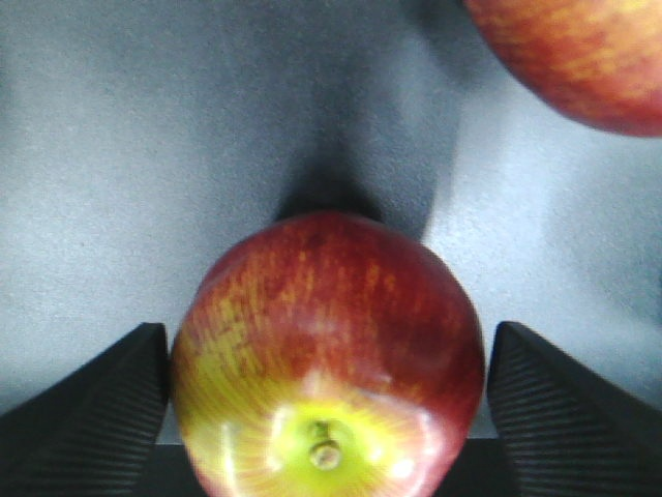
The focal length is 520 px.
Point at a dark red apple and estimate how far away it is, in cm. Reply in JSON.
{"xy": [327, 351], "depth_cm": 9.5}
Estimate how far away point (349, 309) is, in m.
0.098
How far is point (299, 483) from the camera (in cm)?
9.9
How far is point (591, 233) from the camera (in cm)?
14.6
